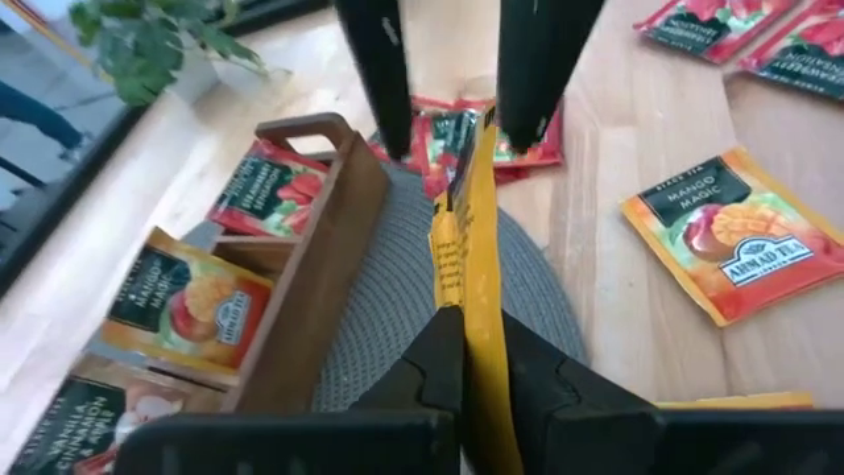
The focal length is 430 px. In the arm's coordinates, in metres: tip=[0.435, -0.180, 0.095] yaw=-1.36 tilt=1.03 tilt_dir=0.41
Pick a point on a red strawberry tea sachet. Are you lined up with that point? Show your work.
Red strawberry tea sachet: at (261, 209)
Spot straight below the gripper: (465, 316)
Gap right in the image ~ -0.135 m
Gap up in the image ~ 0.123 m
Image right, in the arm's axes = (cos(yaw), sin(yaw)) = (cos(-1.36), sin(-1.36)) = (0.209, -0.978)
Image up, in the arm's axes = (-sin(yaw), cos(yaw)) = (0.978, 0.209)
Move = gap right * image right + gap up * image up = -0.135 * (0.209, -0.978) + 0.123 * (0.978, 0.209) = (0.092, 0.158) m
Goal = tip + move = (0.435, -0.180) + (0.092, 0.158) = (0.527, -0.022) m
Distance to move = sqrt(0.092**2 + 0.158**2) = 0.183 m
Lined up (within 0.02 m)? 0.183 >= 0.02, so no
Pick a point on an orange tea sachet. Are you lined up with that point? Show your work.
Orange tea sachet: at (748, 248)
Spot straight below the gripper: (465, 316)
Gap right in the image ~ 0.107 m
Gap up in the image ~ 0.057 m
Image right, in the arm's axes = (cos(yaw), sin(yaw)) = (cos(-1.36), sin(-1.36)) = (0.209, -0.978)
Image up, in the arm's axes = (-sin(yaw), cos(yaw)) = (0.978, 0.209)
Move = gap right * image right + gap up * image up = 0.107 * (0.209, -0.978) + 0.057 * (0.978, 0.209) = (0.078, -0.093) m
Goal = tip + move = (0.435, -0.180) + (0.078, -0.093) = (0.513, -0.273) m
Distance to move = sqrt(0.078**2 + (-0.093)**2) = 0.121 m
Lined up (within 0.02 m)? 0.121 >= 0.02, so no
